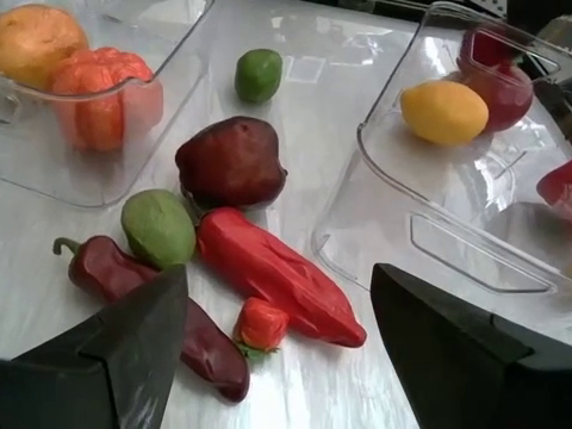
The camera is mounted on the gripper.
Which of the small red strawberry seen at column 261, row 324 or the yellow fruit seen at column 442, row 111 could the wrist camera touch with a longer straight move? the yellow fruit
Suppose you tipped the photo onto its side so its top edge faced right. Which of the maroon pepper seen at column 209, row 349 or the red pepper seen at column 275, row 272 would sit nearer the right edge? the red pepper
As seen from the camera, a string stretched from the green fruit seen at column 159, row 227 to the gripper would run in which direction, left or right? right
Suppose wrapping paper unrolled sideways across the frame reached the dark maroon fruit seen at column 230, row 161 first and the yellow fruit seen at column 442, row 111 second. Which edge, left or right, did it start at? left
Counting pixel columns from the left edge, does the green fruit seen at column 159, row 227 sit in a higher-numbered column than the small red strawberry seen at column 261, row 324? no
